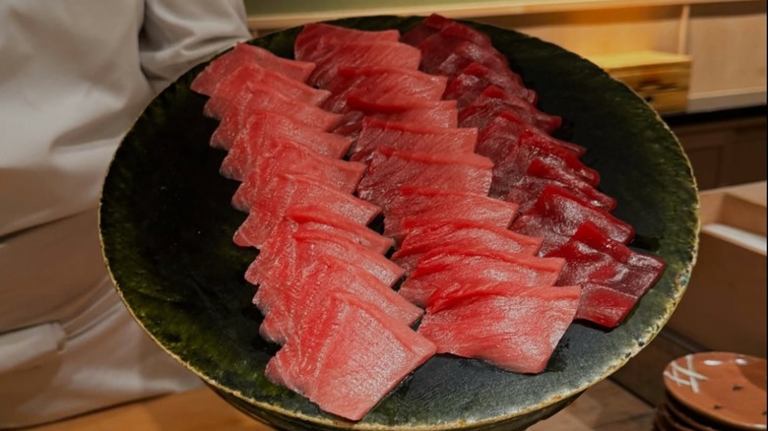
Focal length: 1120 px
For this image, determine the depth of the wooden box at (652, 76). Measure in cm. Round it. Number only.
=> 141
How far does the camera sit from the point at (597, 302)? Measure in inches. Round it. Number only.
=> 34
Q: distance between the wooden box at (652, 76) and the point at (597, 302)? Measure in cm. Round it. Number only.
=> 63
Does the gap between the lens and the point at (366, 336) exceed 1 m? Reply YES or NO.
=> NO
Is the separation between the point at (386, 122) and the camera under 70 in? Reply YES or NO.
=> YES
